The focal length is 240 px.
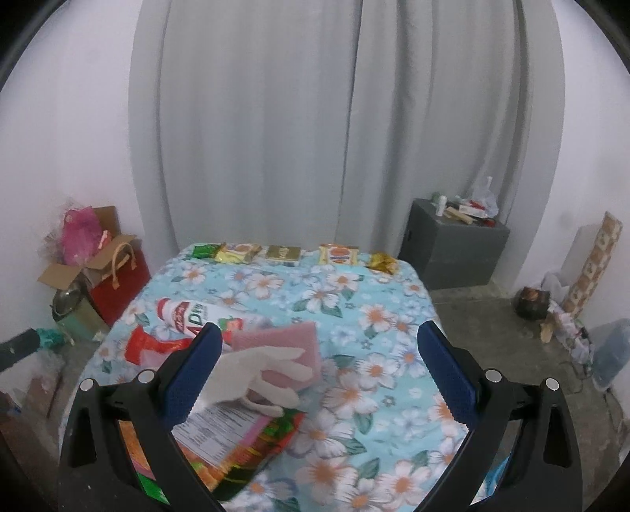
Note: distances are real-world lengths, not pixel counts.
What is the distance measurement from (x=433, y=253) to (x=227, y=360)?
1.076 metres

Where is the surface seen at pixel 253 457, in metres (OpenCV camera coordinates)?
(-0.069, 0.203, 0.179)

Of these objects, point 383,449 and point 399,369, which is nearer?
point 383,449

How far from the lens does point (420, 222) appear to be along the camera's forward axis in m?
1.164

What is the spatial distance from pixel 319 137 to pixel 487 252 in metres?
1.055

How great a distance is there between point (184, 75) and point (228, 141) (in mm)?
422

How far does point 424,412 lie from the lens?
0.804 feet

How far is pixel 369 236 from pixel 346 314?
0.878 meters

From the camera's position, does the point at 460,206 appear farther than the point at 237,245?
Yes

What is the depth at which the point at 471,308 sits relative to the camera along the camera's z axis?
107.8 cm

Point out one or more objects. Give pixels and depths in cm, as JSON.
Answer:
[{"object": "printed white panel", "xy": [221, 429], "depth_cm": 17.3}, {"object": "limp white glove", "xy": [256, 378], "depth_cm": 22.4}, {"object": "dark grey cabinet", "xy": [453, 252], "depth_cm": 108.5}, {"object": "crumpled red wrapper", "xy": [148, 347], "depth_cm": 26.0}]

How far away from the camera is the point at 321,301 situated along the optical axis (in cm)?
41.3

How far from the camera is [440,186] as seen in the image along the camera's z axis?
1222mm

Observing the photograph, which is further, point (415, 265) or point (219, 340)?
point (415, 265)

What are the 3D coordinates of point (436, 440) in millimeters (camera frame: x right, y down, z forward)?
(141, 221, 209)

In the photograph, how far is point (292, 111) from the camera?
89.7 centimetres

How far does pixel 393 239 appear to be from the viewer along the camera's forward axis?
1.269m

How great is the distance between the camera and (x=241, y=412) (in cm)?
20.8
